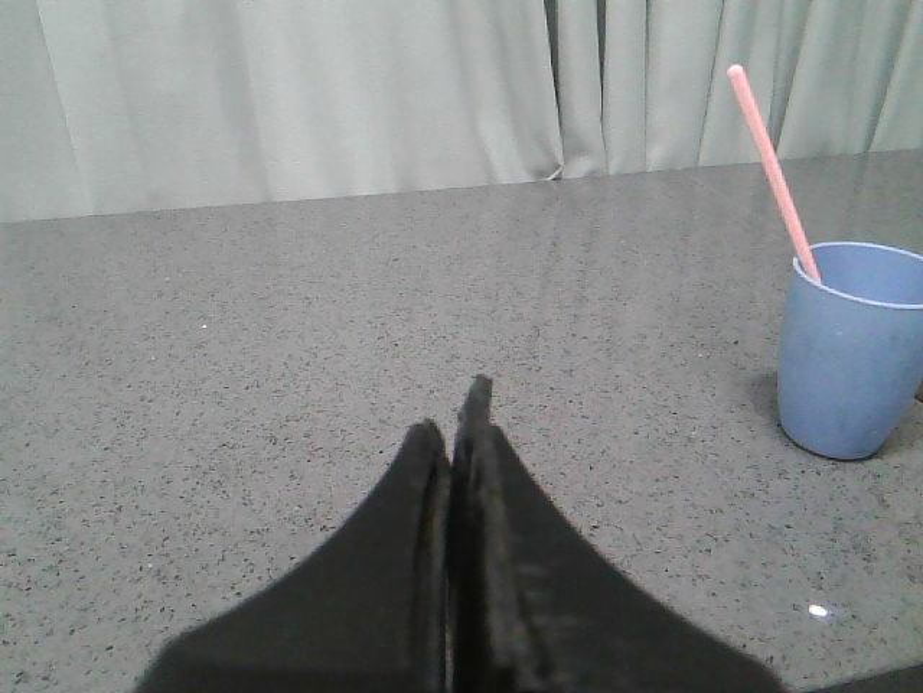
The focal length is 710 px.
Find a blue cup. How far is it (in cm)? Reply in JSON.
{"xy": [851, 352], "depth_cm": 35.9}
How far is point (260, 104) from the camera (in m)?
0.753
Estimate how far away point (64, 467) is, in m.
0.407
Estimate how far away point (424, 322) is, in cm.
54.7
